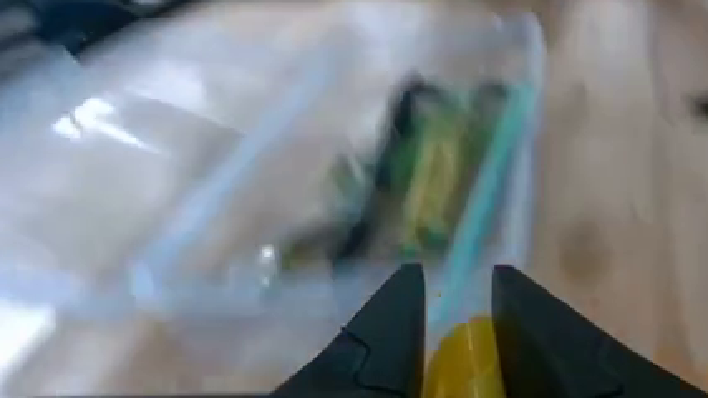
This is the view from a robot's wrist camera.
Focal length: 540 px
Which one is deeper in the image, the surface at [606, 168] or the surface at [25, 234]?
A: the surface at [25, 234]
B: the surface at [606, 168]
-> A: the surface at [25, 234]
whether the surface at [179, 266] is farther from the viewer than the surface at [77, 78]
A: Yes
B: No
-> B: No
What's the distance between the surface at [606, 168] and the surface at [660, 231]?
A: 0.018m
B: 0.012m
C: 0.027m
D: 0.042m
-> D: 0.042m
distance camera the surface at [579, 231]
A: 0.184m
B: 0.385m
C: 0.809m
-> A: 0.184m
